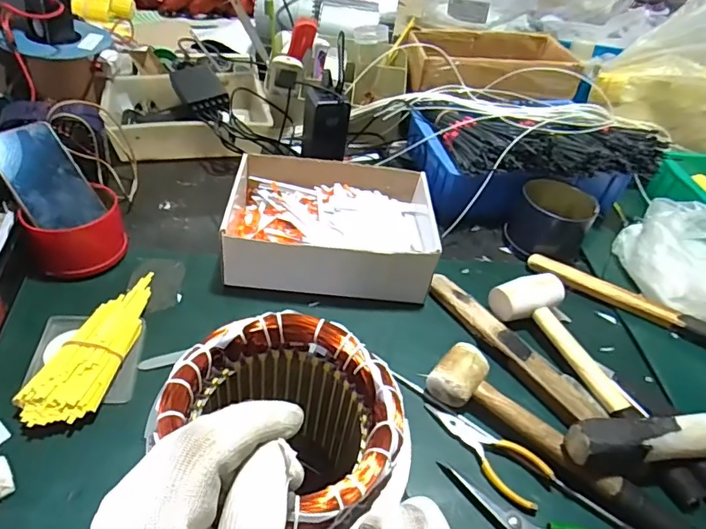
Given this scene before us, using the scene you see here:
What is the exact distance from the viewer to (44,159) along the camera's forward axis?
0.558 metres

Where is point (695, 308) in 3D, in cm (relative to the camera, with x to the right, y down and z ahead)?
(40.1, 5.2, 61.6)

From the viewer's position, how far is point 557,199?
0.723 meters

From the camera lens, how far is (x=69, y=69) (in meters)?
0.720

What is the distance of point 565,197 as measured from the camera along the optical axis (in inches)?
28.11

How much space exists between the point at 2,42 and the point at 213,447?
0.739 metres

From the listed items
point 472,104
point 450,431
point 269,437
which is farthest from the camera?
point 472,104

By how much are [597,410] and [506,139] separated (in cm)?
36.0

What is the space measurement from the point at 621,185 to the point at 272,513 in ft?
2.444

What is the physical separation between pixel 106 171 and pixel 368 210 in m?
0.356

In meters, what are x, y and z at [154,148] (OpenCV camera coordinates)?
(-0.294, -0.172, 0.723)

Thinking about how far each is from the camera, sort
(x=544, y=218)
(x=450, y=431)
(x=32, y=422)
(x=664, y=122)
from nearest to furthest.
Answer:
(x=32, y=422) < (x=450, y=431) < (x=544, y=218) < (x=664, y=122)

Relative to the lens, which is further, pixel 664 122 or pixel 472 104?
pixel 664 122

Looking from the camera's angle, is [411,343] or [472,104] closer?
[411,343]

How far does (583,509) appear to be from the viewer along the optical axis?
1.455ft

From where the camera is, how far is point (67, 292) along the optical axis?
559mm

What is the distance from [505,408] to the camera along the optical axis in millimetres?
484

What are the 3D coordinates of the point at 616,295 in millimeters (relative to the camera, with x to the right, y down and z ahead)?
(322, 38, 637)

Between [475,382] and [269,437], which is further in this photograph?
[475,382]

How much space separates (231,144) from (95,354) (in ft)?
1.241

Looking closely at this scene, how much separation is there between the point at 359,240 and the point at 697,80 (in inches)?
25.08

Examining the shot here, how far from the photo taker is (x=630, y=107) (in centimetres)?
85.0

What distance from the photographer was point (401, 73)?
85.4 cm
